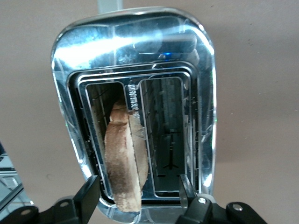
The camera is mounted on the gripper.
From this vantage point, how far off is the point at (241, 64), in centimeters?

31.6 cm.

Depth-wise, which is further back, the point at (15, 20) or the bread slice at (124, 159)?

The point at (15, 20).

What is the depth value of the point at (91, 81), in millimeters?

165 mm.

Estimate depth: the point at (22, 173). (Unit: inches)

19.0 in.

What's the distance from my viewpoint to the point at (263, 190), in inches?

16.4 in.

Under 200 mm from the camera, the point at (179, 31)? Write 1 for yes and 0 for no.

1

